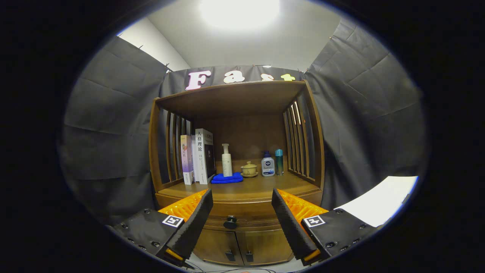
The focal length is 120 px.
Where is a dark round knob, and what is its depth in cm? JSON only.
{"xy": [229, 224], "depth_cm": 26.6}
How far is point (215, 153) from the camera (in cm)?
67.3
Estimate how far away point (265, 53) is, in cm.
227.6
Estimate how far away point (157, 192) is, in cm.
32.5
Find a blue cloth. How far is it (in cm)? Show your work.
Pixel: (219, 179)
Edges: (212, 179), (242, 176)
Apparent size = sqrt((242 - 212)**2 + (179 - 176)**2) = 30 px
Actual size ~ 13.0 cm
Distance = focal length * actual size / apparent size = 120 * 13.0 / 30 = 52.0 cm
